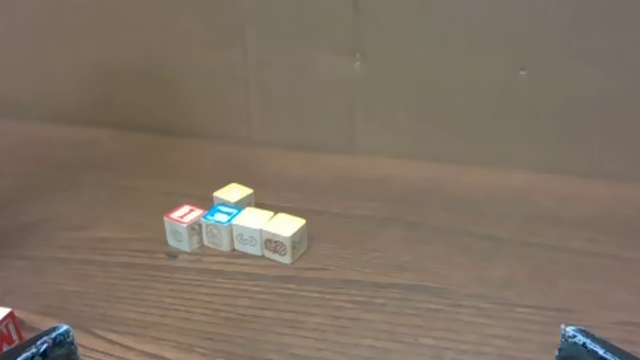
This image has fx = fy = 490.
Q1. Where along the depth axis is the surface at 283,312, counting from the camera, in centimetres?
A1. The depth of the surface at 283,312 is 37.6 cm.

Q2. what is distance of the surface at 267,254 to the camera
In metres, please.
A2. The distance between the lens and the surface at 267,254 is 0.439 m.

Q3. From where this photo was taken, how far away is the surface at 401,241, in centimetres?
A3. The distance from the camera to the surface at 401,241 is 46.2 cm.

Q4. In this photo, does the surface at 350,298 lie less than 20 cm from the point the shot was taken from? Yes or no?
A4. No.

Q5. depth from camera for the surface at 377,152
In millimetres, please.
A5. Looking through the camera, the surface at 377,152 is about 639 mm away.

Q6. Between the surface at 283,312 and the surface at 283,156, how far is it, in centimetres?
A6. Between the surface at 283,156 and the surface at 283,312, the distance is 30.1 cm.

